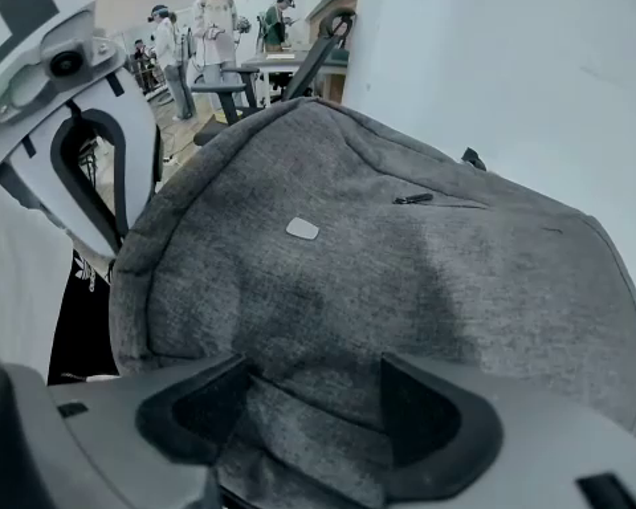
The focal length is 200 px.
Find the depth of the surface at column 272, row 163. (Unit: cm) Return JSON.
=> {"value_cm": 15.2}
What is the depth value of the surface at column 220, row 271 (cm)? Return JSON.
=> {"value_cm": 12.1}
Distance of the surface at column 288, row 430 from the lens (cm)? Return JSON.
=> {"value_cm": 8.2}
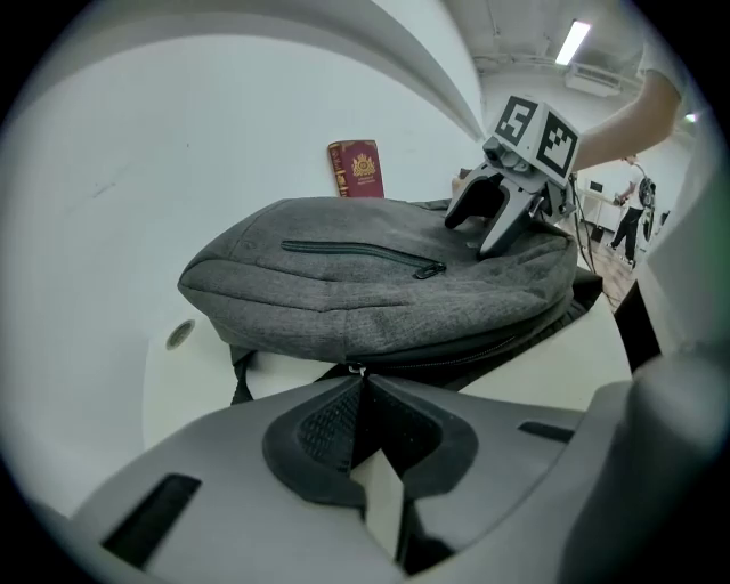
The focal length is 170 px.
Find the depth of the surface at column 243, row 246. (Unit: cm) Return JSON.
=> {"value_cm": 14.6}
What is the depth value of the surface at column 235, row 209 (cm)? Return JSON.
=> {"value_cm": 29.4}
Distance of the surface at column 495, row 338 from the lens (cm)? Return JSON.
=> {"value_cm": 8.9}
